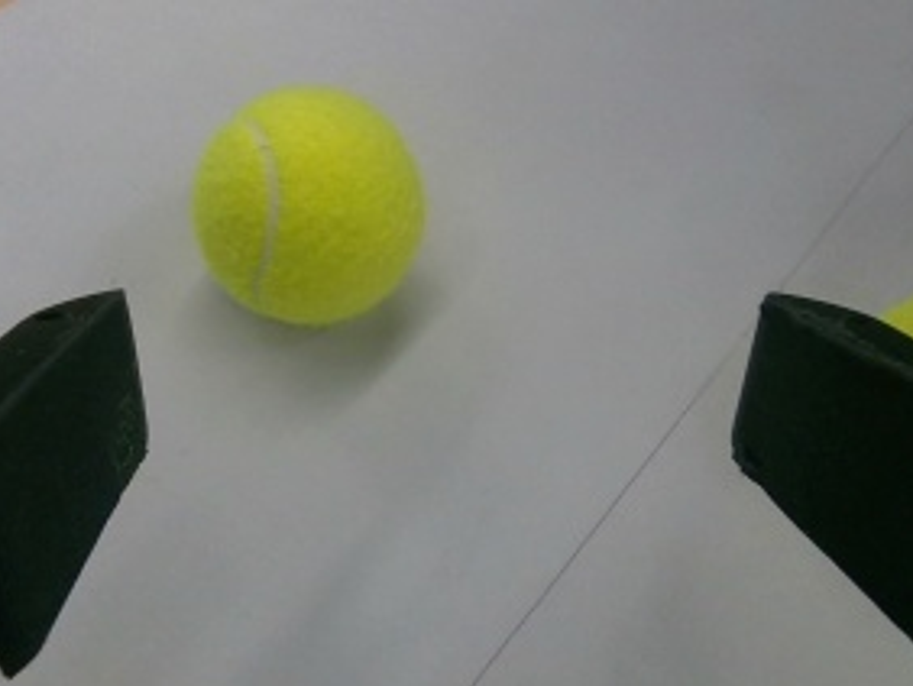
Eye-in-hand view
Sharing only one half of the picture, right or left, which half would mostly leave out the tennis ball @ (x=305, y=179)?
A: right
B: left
A
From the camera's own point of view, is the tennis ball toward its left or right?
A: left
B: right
A
